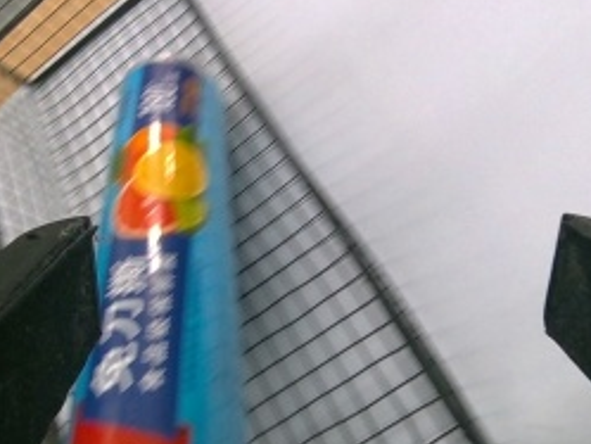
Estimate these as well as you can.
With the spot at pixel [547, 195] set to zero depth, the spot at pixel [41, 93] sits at 5.2 in.
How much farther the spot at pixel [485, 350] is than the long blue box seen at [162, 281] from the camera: 1.8 in.
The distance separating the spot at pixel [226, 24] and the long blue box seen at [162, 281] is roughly 8.1 in.
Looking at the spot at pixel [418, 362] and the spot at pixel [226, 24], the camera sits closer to the spot at pixel [418, 362].
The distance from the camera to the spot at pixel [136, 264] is 7.2 in.
